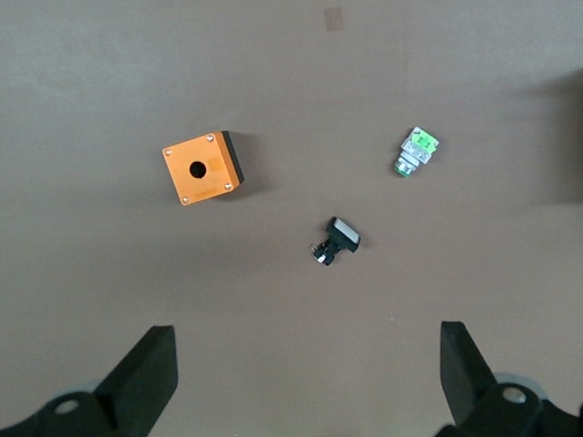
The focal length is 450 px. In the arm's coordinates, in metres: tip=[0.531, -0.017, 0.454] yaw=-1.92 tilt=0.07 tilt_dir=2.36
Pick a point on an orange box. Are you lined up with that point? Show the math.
Orange box: pixel (203, 169)
Going straight down, the gripper lands at: (341, 158)
Offset right in the image ≈ -0.175 m
Offset up in the image ≈ -0.004 m
Image right, in the arm's axes = (cos(yaw), sin(yaw)) = (cos(-1.92), sin(-1.92)) = (-0.342, -0.940)
Image up, in the arm's axes = (-sin(yaw), cos(yaw)) = (0.940, -0.342)
Move = offset right * image right + offset up * image up = -0.175 * (-0.342, -0.940) + (-0.004) * (0.940, -0.342) = (0.056, 0.166) m
New position = tip + move = (0.531, -0.017) + (0.056, 0.166) = (0.587, 0.149) m
Distance to move = sqrt(0.056^2 + 0.166^2) = 0.175 m
Lined up (within 0.02 m)? 0.175 >= 0.02, so no
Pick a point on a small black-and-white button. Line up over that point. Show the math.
Small black-and-white button: pixel (338, 238)
Going straight down, the gripper lands at: (341, 158)
Offset right in the image ≈ -0.006 m
Offset up in the image ≈ -0.106 m
Image right, in the arm's axes = (cos(yaw), sin(yaw)) = (cos(-1.92), sin(-1.92)) = (-0.342, -0.940)
Image up, in the arm's axes = (-sin(yaw), cos(yaw)) = (0.940, -0.342)
Move = offset right * image right + offset up * image up = -0.006 * (-0.342, -0.940) + (-0.106) * (0.940, -0.342) = (-0.098, 0.042) m
New position = tip + move = (0.531, -0.017) + (-0.098, 0.042) = (0.433, 0.025) m
Distance to move = sqrt((-0.098)^2 + 0.042^2) = 0.107 m
Lined up to begin with (within 0.02 m)? 0.107 >= 0.02, so no
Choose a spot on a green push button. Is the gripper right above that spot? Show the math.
Green push button: pixel (419, 152)
Going straight down, the gripper lands at: (341, 158)
Offset right in the image ≈ 0.103 m
Offset up in the image ≈ 0.011 m
Image right, in the arm's axes = (cos(yaw), sin(yaw)) = (cos(-1.92), sin(-1.92)) = (-0.342, -0.940)
Image up, in the arm's axes = (-sin(yaw), cos(yaw)) = (0.940, -0.342)
Move = offset right * image right + offset up * image up = 0.103 * (-0.342, -0.940) + 0.011 * (0.940, -0.342) = (-0.025, -0.101) m
New position = tip + move = (0.531, -0.017) + (-0.025, -0.101) = (0.506, -0.118) m
Distance to move = sqrt((-0.025)^2 + (-0.101)^2) = 0.104 m
Lined up (within 0.02 m)? 0.104 >= 0.02, so no
